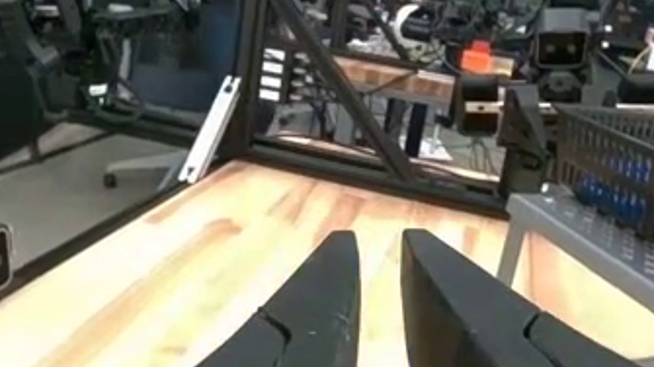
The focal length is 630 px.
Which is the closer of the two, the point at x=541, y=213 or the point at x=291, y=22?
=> the point at x=541, y=213
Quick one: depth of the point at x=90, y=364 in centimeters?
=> 41 cm
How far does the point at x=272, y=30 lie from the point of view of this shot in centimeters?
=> 77 cm
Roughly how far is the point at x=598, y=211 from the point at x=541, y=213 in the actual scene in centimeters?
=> 4 cm
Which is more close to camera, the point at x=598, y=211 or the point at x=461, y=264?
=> the point at x=461, y=264
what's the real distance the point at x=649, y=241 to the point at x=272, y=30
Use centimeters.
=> 54 cm
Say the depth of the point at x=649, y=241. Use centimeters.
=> 34 cm
